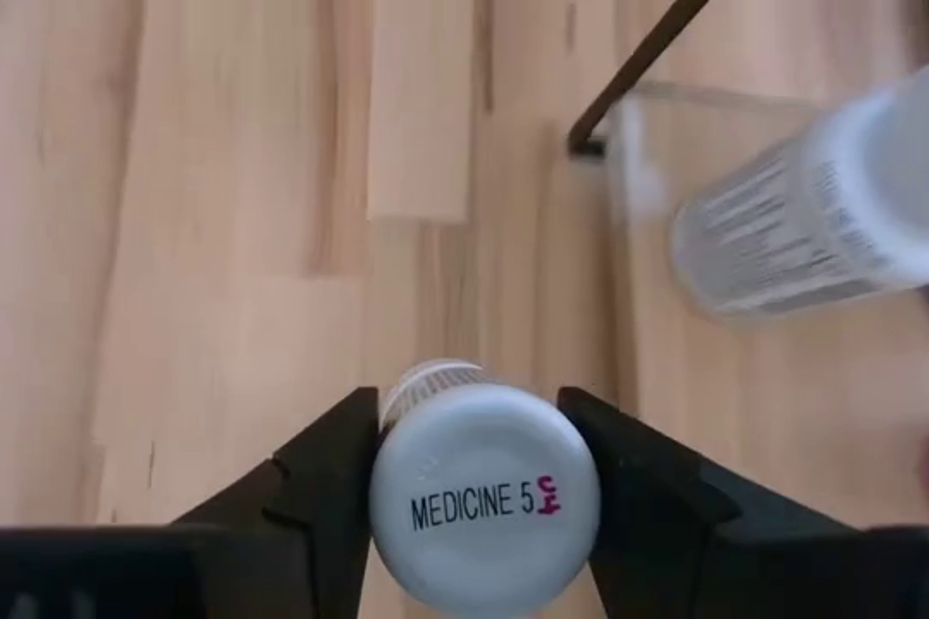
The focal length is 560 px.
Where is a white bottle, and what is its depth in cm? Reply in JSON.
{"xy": [479, 499], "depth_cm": 7.9}
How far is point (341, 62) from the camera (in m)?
0.234
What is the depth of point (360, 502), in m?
0.082
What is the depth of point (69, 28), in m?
0.219
